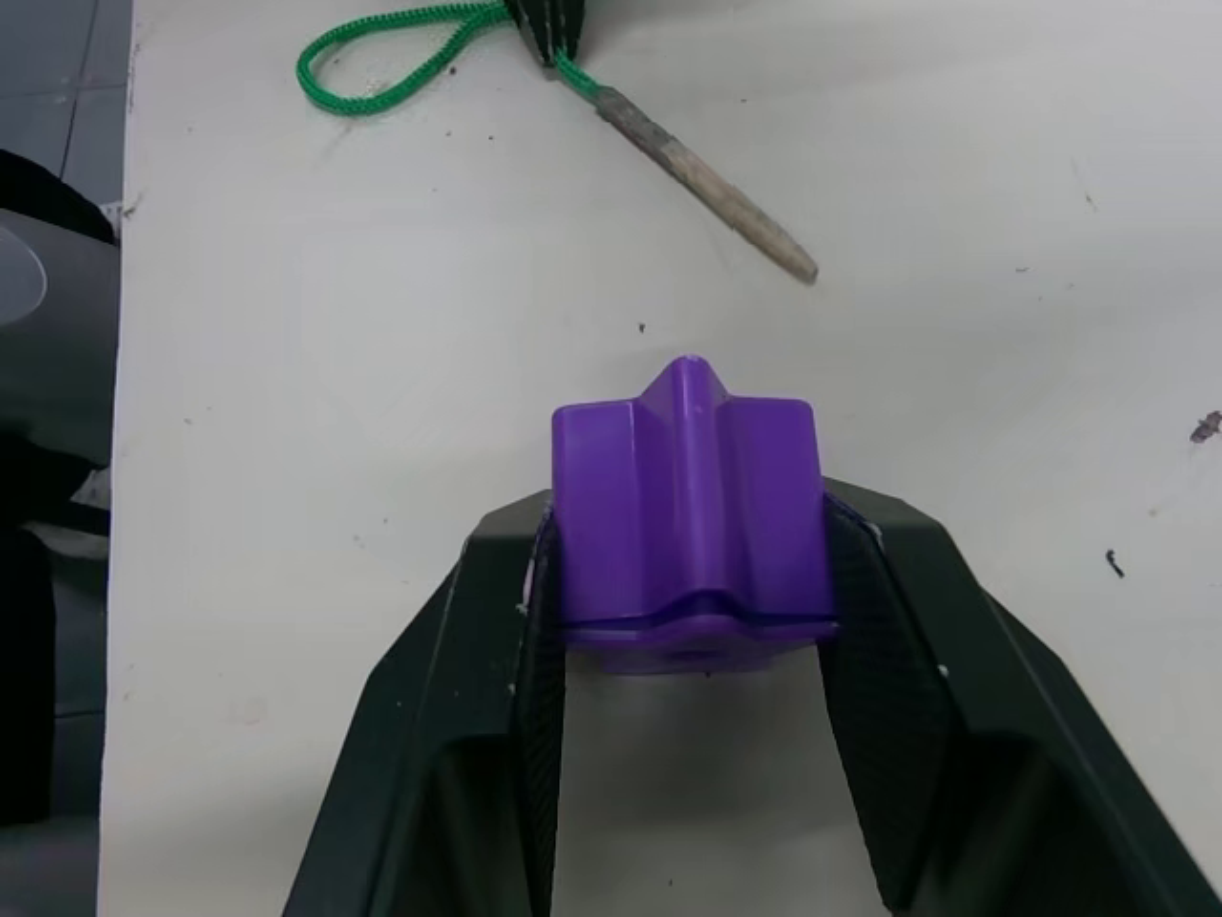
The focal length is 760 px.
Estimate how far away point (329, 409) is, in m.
0.118
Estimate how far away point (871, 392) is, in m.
0.119
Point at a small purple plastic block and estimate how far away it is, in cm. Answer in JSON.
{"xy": [684, 486], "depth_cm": 7.8}
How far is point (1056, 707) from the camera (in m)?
0.061
